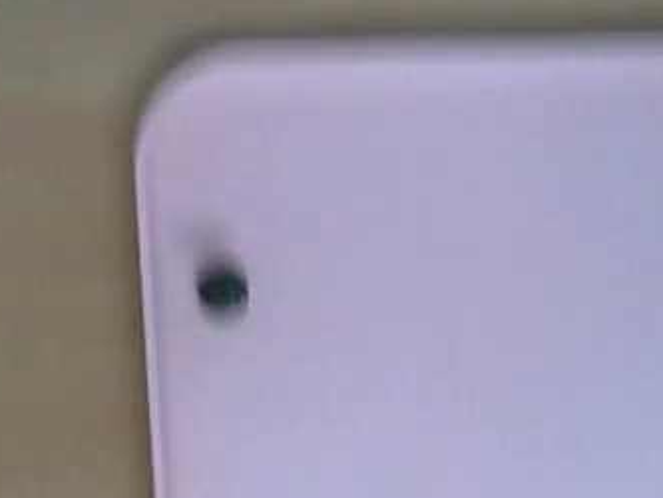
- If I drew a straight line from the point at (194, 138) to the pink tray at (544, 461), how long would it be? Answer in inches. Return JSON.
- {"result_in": 6.1}
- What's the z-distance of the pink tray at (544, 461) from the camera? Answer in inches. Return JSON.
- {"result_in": 10.3}
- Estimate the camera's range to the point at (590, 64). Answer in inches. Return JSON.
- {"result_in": 10.6}
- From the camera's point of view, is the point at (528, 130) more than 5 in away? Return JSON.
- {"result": true}
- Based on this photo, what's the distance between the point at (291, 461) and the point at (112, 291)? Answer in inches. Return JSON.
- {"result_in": 3.0}
